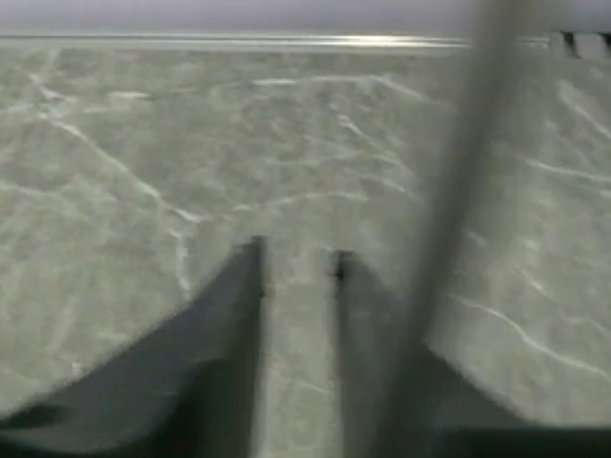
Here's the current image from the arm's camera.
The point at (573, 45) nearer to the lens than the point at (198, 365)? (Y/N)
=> N
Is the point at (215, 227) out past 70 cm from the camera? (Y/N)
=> N
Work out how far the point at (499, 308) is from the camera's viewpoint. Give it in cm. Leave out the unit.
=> 45.9
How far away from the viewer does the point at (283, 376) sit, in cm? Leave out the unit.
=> 44.2
